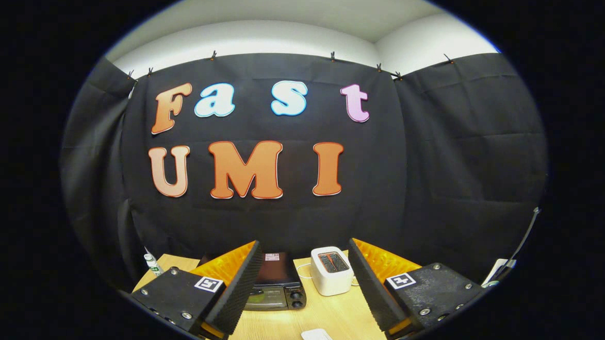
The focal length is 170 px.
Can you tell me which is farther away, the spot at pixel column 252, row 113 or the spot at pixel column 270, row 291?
The spot at pixel column 252, row 113
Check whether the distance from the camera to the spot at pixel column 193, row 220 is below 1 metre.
Yes
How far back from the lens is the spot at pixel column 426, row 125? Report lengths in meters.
0.772 metres
